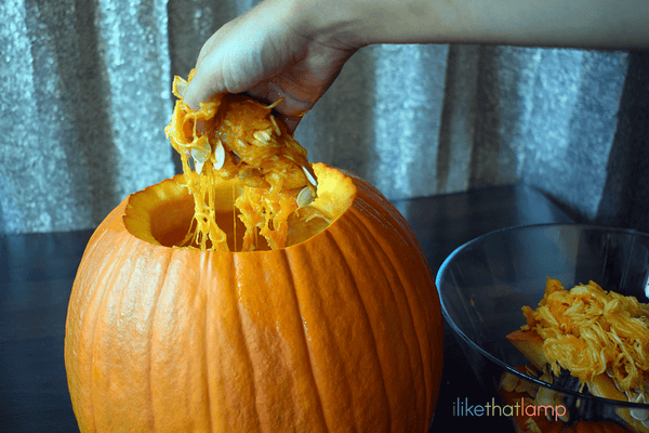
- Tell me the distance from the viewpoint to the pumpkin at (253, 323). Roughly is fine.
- around 21 in
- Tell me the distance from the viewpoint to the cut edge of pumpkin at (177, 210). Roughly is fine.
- around 25 in
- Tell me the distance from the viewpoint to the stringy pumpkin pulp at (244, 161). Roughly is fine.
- around 24 in
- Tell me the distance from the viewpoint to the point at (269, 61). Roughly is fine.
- around 23 in
